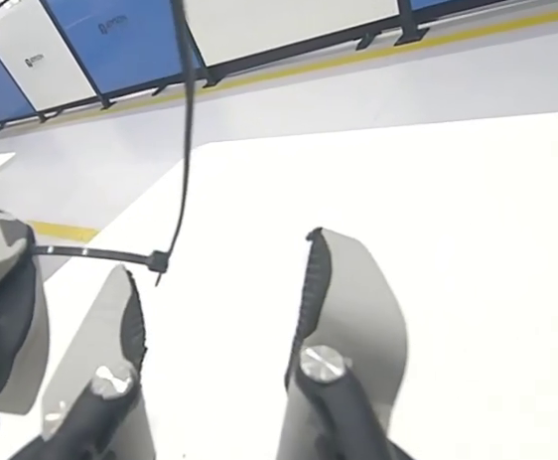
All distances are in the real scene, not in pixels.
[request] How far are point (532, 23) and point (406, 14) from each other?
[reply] 22.8 inches
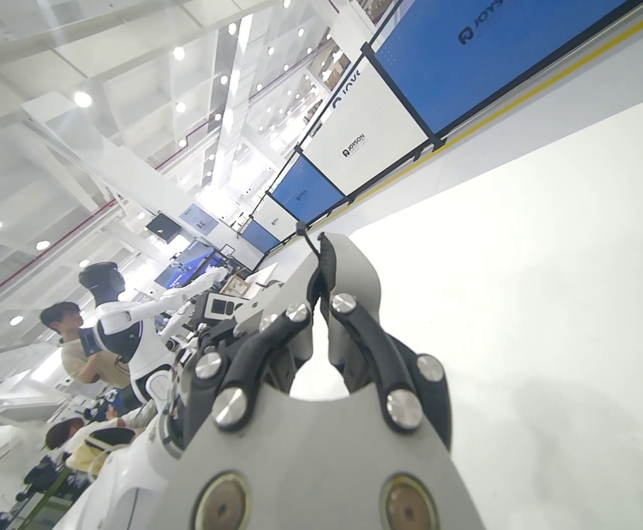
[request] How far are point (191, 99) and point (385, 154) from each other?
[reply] 275.1 inches
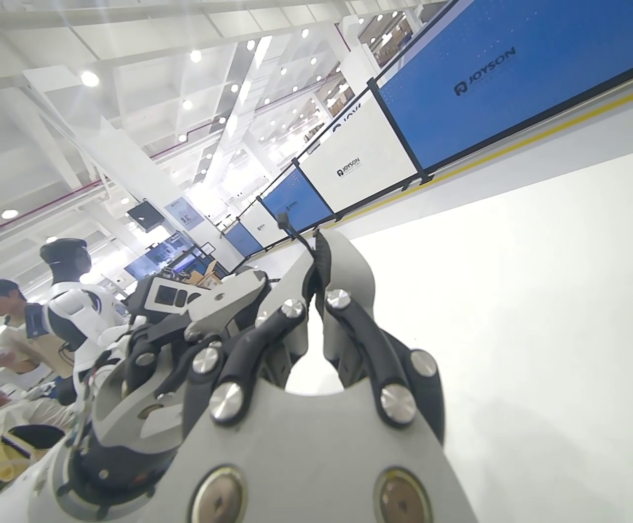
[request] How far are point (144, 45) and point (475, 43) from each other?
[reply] 264.8 inches
